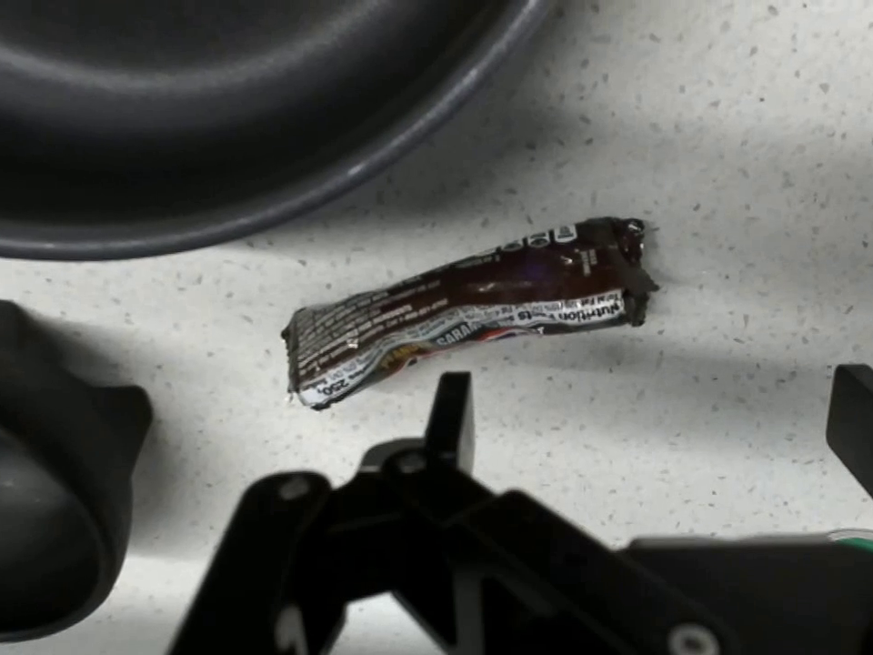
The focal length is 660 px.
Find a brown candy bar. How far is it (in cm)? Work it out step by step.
Location: (559, 283)
Opposite edges: (288, 357), (639, 265)
Size in pixels = sqrt((639 - 288)**2 + (357 - 265)**2) = 363 px
True size ~ 11.9 cm
Distance = focal length * true size / size in pixels = 660 * 11.9 / 363 = 21.6 cm
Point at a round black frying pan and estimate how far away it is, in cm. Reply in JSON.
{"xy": [159, 124], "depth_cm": 18.4}
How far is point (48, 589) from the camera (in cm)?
24.2
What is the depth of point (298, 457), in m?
0.27
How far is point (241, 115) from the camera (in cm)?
18.2
